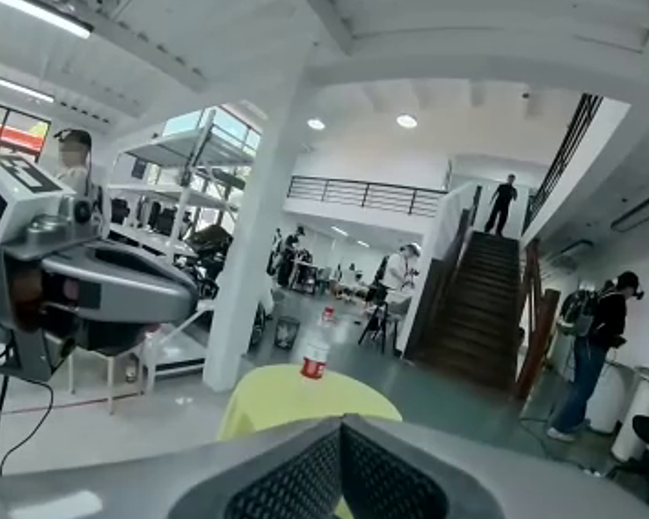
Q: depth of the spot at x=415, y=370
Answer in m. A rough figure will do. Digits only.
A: 2.88
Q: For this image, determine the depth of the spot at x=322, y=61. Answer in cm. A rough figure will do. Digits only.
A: 188
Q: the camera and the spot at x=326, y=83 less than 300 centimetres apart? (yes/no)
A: yes
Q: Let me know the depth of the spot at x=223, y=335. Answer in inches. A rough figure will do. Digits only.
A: 76
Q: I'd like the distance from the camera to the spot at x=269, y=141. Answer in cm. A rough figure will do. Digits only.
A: 201
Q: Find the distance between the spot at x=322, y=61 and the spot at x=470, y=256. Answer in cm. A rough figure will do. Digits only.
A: 481
